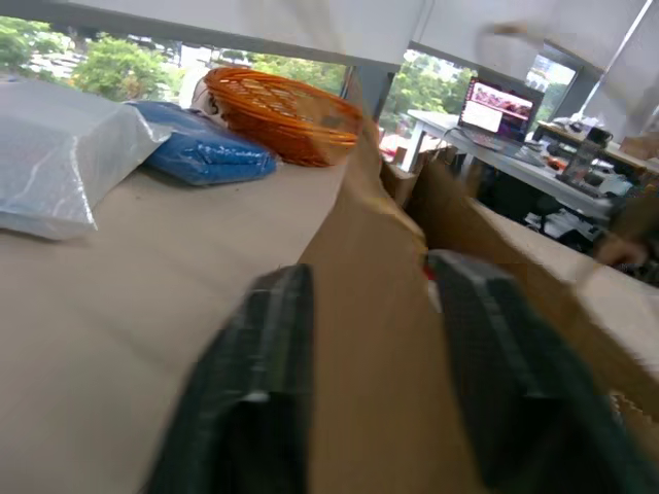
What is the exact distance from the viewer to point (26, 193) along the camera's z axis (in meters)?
0.303

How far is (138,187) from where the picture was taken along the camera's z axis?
41.5 centimetres

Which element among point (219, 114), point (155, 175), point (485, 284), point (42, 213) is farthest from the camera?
point (219, 114)

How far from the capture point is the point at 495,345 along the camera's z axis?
0.065 m

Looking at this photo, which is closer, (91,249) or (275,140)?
(91,249)

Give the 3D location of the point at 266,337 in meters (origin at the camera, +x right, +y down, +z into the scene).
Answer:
(-0.010, 0.014, 0.065)

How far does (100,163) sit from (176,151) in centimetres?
9.6

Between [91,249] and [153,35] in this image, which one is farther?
[153,35]

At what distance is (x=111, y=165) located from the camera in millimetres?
351

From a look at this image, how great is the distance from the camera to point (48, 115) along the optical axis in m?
0.321

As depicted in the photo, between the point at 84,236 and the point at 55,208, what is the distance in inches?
1.21

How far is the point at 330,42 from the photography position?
3.458 feet

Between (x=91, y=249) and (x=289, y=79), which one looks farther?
(x=289, y=79)

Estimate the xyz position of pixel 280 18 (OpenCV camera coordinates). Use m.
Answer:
(-0.110, -0.500, 0.877)

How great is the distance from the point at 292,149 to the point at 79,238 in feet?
1.044

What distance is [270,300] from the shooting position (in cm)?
7.4

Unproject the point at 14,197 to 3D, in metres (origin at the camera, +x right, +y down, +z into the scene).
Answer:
(-0.239, -0.038, 0.302)

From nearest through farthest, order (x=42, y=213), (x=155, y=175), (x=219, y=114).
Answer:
1. (x=42, y=213)
2. (x=155, y=175)
3. (x=219, y=114)

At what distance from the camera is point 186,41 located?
0.721 meters

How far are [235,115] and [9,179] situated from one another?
317mm

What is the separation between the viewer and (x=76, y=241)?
0.318 metres

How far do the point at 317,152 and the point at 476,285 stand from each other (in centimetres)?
52.3

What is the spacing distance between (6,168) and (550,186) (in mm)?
1358
